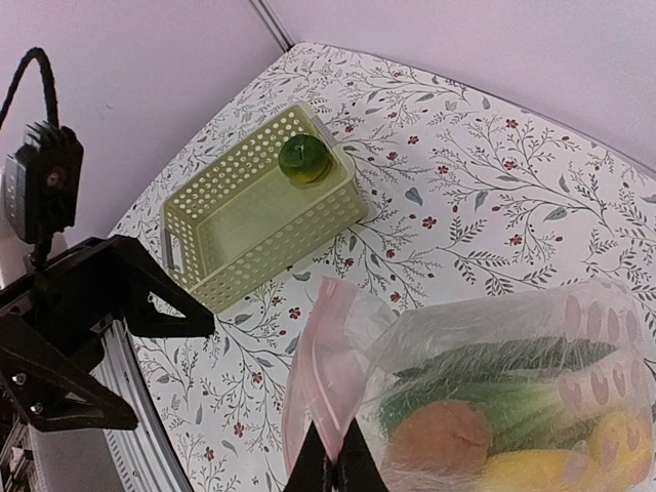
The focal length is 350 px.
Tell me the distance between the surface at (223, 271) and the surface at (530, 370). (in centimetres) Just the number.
34.7
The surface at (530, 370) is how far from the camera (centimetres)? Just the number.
24.7
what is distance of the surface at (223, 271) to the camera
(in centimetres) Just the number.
41.2
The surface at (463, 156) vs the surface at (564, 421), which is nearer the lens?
surface at (564, 421)
